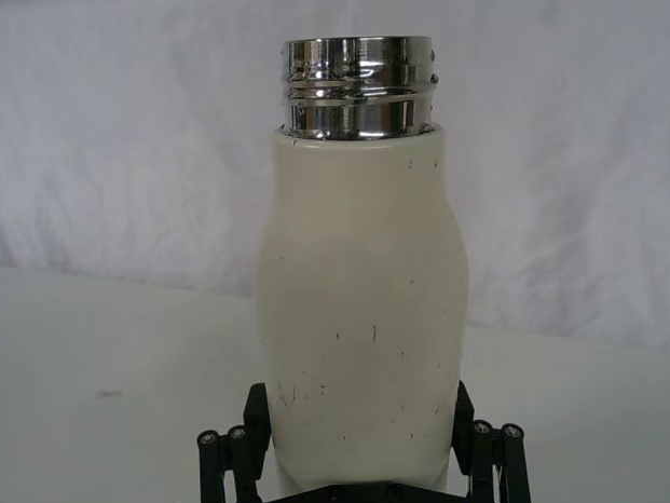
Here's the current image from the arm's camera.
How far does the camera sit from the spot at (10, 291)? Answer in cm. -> about 48.7 cm
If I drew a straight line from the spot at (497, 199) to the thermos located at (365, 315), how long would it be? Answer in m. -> about 0.333 m
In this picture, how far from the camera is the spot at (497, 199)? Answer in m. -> about 0.404 m
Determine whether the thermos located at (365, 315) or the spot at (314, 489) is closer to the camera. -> the thermos located at (365, 315)
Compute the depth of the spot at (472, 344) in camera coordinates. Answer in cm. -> about 37.0 cm
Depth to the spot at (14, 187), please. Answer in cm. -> about 57.8 cm
